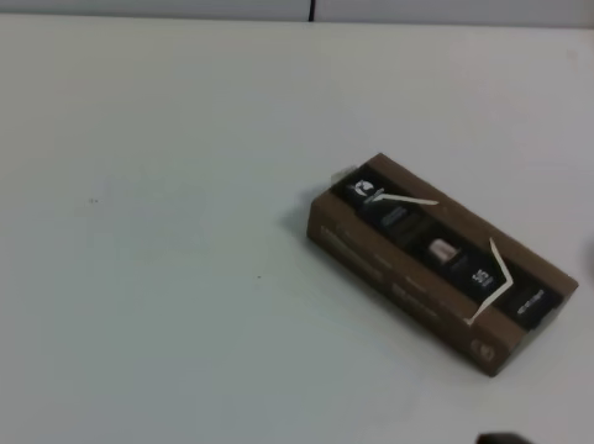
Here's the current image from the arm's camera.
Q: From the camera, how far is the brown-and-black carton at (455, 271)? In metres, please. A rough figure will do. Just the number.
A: 0.45
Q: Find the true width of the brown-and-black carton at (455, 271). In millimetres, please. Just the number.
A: 76
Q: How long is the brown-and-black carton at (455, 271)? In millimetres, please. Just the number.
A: 151
